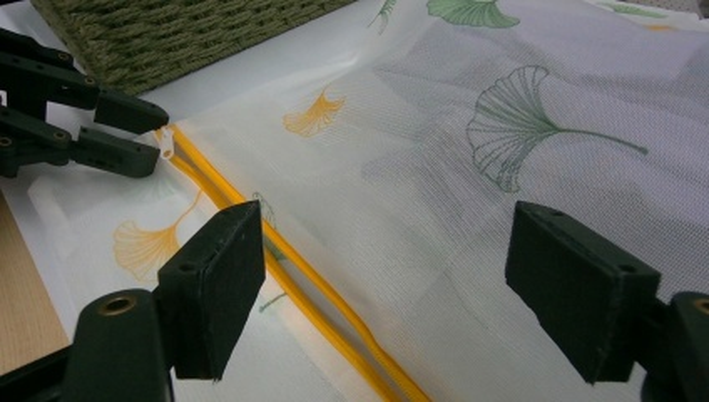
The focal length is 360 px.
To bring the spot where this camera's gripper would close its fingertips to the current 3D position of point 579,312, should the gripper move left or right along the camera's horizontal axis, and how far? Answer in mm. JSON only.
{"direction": "right", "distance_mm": 37}

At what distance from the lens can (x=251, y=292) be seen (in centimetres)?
9.0

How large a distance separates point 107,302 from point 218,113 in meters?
0.217

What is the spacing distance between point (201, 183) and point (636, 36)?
35.6 cm

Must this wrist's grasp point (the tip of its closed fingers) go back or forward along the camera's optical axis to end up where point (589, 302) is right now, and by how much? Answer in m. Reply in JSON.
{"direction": "back", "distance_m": 0.042}

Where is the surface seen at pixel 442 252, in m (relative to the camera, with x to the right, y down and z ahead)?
(0.044, 0.025, 0.178)

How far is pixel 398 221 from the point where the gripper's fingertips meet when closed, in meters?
0.079

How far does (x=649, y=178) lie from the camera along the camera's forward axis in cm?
20.3

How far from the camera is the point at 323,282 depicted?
169mm

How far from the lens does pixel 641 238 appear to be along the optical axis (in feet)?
0.591

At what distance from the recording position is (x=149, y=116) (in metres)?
0.233

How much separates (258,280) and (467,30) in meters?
0.295

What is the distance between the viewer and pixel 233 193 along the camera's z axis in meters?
0.202

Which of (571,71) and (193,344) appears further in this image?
(571,71)

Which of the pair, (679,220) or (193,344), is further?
(679,220)

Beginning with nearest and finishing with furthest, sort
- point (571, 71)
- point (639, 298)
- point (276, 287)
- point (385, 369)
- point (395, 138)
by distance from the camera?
point (639, 298) → point (385, 369) → point (276, 287) → point (395, 138) → point (571, 71)

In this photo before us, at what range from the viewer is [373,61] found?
0.293 meters

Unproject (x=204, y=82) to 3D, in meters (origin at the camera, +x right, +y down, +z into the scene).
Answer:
(-0.116, -0.092, 0.283)

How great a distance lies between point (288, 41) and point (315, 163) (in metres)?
0.160

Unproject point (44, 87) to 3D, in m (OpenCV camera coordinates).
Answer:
(-0.174, -0.063, 0.203)

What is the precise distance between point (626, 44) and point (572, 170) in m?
0.166

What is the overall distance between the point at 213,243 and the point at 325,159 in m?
0.151

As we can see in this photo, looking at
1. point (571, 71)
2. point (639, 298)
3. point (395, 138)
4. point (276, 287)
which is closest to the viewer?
point (639, 298)

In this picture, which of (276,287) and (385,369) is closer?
(385,369)

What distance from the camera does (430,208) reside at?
0.195 meters

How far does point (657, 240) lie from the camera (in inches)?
7.05

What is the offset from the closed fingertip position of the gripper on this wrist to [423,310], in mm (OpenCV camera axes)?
(22, 42, 47)
